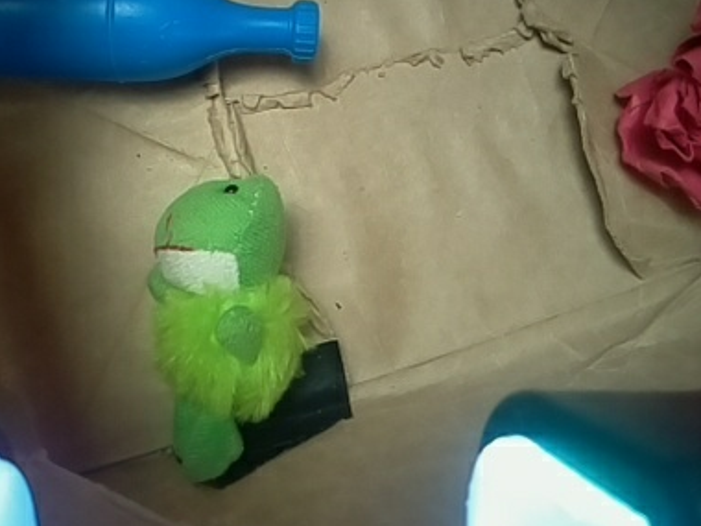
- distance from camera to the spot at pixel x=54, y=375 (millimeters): 180
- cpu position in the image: not in frame
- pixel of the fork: can't see any fork
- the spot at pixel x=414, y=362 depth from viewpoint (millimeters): 196
